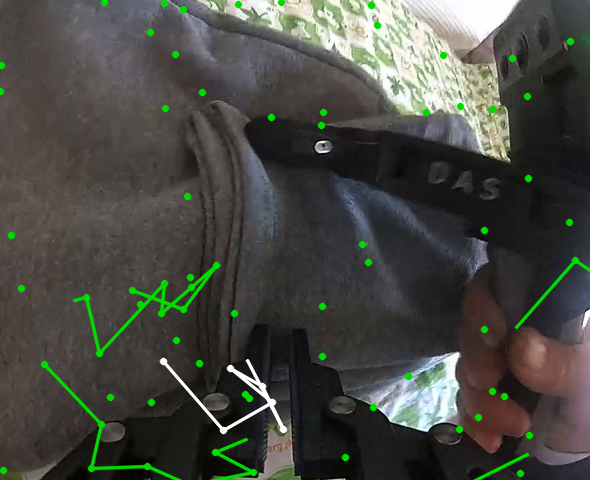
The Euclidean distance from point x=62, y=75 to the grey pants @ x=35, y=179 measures 4.1 centimetres.
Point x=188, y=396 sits 10.1 centimetres from the camera.
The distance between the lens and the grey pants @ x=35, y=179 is 8.2 centimetres.
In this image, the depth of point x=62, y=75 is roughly 8.9 centimetres.
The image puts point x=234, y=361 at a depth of 9.4 centimetres.
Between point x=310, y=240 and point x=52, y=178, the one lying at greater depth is point x=310, y=240.
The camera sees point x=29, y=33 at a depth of 8.0 centimetres.
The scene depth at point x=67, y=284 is 8.0 centimetres.
